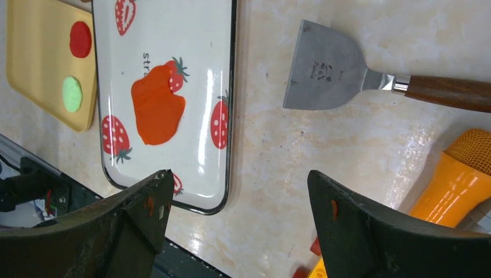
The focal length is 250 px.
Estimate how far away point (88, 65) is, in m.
0.46
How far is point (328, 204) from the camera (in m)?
0.11
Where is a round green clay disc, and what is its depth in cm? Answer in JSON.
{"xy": [72, 90], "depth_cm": 48.2}
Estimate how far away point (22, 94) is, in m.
0.56
